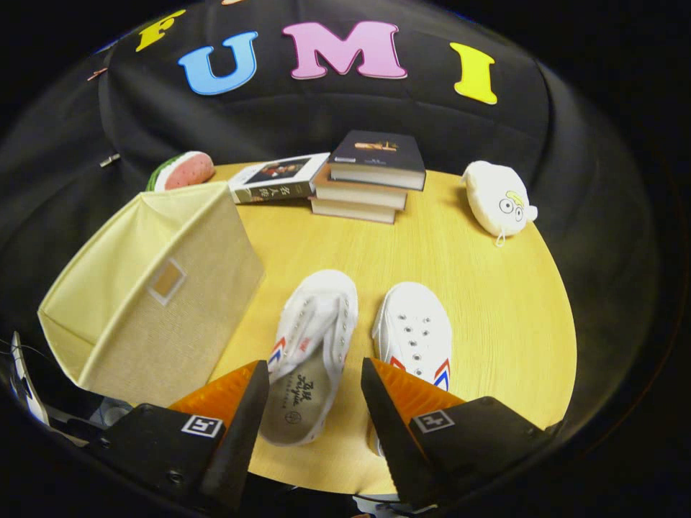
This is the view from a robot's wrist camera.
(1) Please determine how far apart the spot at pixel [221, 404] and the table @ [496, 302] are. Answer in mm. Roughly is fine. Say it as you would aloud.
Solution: three hundred seventy-three millimetres
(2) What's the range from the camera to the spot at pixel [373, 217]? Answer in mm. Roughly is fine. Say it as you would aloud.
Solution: four hundred forty-six millimetres
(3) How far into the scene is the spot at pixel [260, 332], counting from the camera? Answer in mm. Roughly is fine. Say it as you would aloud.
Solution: two hundred eighty-nine millimetres
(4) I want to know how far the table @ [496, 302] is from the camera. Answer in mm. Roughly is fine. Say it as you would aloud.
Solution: three hundred nine millimetres
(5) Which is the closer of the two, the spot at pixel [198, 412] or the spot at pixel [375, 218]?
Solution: the spot at pixel [198, 412]
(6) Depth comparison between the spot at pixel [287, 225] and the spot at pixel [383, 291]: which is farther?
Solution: the spot at pixel [287, 225]
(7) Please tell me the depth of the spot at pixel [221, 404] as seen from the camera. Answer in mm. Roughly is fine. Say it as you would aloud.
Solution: seventy-seven millimetres
